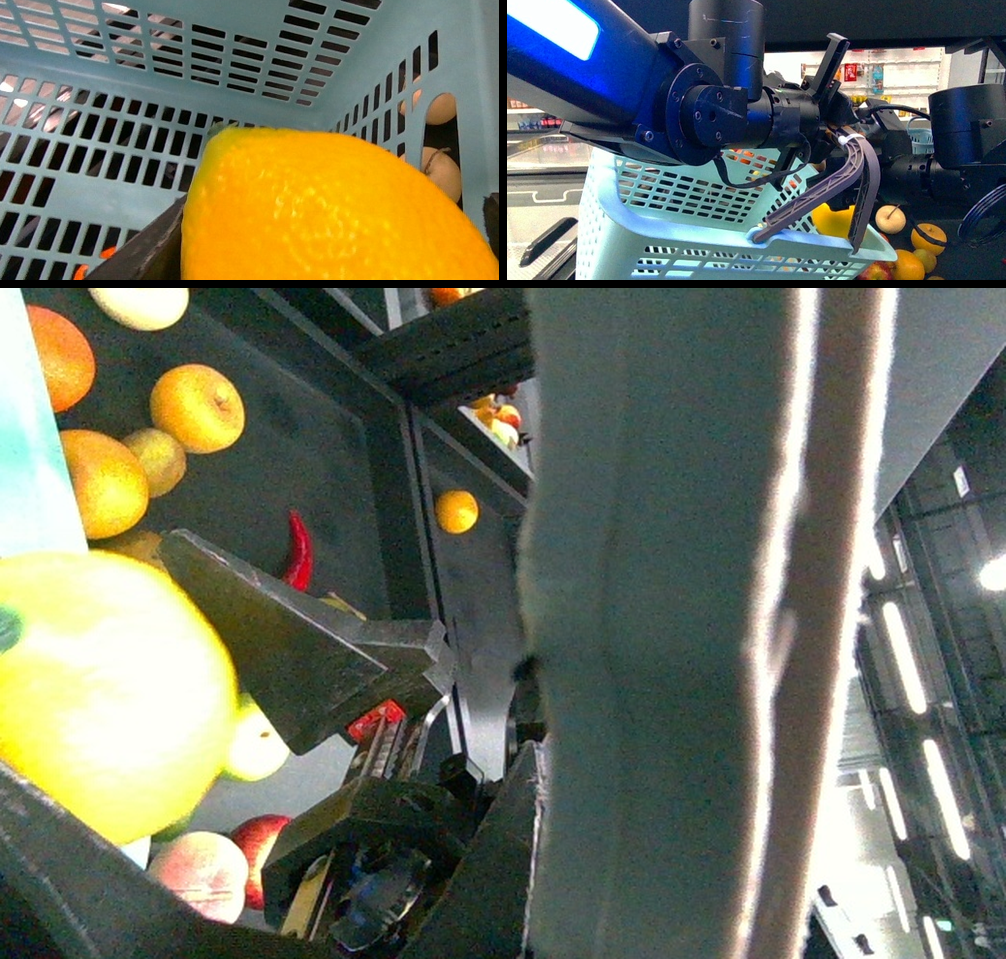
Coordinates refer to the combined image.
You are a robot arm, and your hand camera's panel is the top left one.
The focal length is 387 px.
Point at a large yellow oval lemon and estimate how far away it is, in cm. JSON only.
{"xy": [336, 231], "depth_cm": 6.8}
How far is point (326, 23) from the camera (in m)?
0.248
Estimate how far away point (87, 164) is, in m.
0.292
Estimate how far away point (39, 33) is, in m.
0.283
